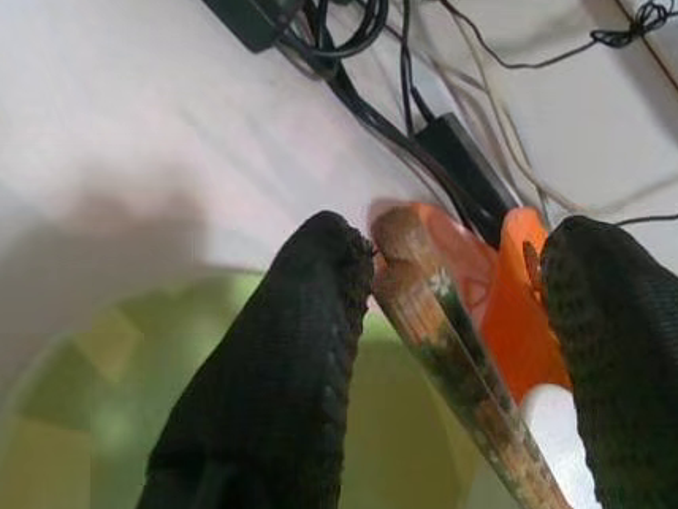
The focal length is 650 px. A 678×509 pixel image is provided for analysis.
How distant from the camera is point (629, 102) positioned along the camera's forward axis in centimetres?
53.4

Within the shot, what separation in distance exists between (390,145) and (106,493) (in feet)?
1.217

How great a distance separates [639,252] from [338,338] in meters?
0.041

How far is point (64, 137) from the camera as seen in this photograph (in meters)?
0.197

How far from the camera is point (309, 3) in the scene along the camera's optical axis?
1.453ft

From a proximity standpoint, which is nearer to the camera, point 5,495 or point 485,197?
point 5,495

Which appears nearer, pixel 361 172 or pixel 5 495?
pixel 5 495

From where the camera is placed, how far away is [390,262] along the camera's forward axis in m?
0.090

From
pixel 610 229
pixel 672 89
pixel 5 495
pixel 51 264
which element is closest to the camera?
pixel 610 229

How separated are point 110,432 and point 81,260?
0.173 ft

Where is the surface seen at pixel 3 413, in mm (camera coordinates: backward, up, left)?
(-124, -28, 60)

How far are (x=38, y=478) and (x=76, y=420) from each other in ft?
0.046

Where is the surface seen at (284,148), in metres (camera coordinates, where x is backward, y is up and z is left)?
(-0.324, 0.054, 0.028)

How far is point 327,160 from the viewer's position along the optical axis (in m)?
0.362

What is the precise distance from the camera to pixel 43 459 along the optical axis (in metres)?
0.125

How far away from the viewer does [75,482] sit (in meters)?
0.130

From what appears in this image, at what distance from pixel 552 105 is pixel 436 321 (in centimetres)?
52.2

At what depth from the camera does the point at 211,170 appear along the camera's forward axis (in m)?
0.256

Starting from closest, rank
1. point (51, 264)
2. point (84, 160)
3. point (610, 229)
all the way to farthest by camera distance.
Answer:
point (610, 229), point (51, 264), point (84, 160)

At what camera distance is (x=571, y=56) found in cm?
54.7

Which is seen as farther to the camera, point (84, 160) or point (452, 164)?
point (452, 164)

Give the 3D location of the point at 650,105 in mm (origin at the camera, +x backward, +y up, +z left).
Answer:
(-529, 131, -274)
